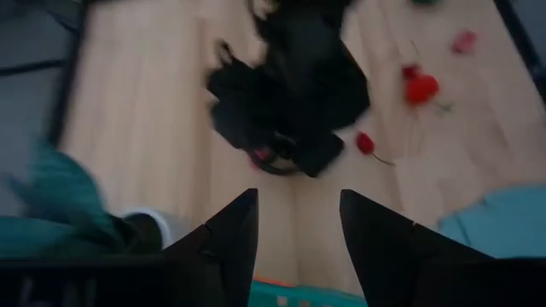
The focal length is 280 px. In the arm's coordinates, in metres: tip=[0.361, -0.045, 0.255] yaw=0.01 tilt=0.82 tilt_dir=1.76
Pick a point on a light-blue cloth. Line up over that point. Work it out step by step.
Light-blue cloth: at (499, 226)
Going straight down, the gripper lands at: (324, 263)
Offset right in the picture: about 0.196 m
Offset up in the picture: about 0.033 m
Picture right, in the arm's axes = (cos(yaw), sin(yaw)) = (cos(0.01), sin(0.01)) = (1.000, 0.010)
Picture up, in the arm's axes = (-sin(yaw), cos(yaw)) = (-0.010, 1.000)
Move = offset right * picture right + offset up * picture up = 0.196 * (1.000, 0.010) + 0.033 * (-0.010, 1.000) = (0.196, 0.035) m
Target = tip + move = (0.361, -0.045) + (0.196, 0.035) = (0.557, -0.010) m
Length of the move = sqrt(0.196^2 + 0.035^2) = 0.199 m
Already lined up (within 0.02 m)? 0.199 >= 0.02, so no
